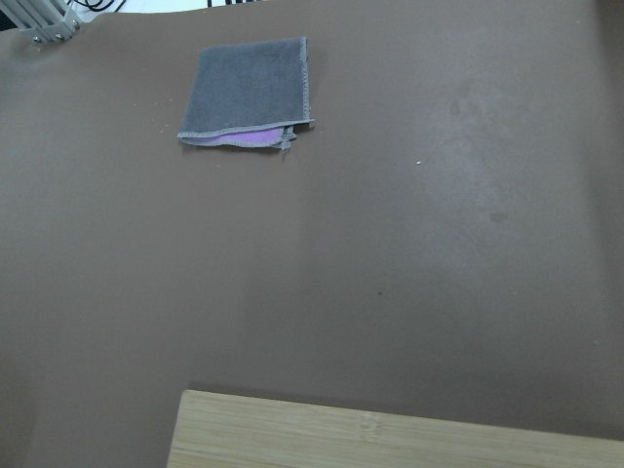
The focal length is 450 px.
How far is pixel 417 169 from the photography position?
396 millimetres

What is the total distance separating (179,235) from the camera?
1.380 feet

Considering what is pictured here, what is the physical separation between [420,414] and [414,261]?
11.5 cm

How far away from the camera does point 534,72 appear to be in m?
0.409

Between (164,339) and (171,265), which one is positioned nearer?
(164,339)

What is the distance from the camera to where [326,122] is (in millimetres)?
436

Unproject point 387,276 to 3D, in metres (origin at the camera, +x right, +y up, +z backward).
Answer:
(0.060, -0.035, -0.364)

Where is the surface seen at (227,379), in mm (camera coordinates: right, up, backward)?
(-68, -117, -358)

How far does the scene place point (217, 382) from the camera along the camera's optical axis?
1.177ft

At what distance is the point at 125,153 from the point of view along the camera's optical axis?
0.474 meters

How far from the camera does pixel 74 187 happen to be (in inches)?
18.55

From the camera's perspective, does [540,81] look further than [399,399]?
Yes

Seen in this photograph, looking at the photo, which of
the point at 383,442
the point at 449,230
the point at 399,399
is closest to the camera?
the point at 383,442

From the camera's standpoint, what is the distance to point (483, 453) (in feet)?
0.943

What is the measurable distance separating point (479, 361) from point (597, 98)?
0.818ft

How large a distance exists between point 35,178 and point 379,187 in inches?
14.63

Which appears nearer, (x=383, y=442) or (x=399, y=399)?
(x=383, y=442)

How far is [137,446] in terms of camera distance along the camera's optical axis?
35.3 cm

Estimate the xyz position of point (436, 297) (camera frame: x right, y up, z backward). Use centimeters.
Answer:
(9.5, -5.1, -34.9)

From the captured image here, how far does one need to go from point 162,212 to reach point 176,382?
6.37 inches

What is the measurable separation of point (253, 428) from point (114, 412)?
0.126 m

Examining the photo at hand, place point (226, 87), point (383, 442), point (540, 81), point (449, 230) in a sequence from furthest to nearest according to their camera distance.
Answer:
1. point (226, 87)
2. point (540, 81)
3. point (449, 230)
4. point (383, 442)

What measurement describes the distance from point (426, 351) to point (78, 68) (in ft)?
1.675
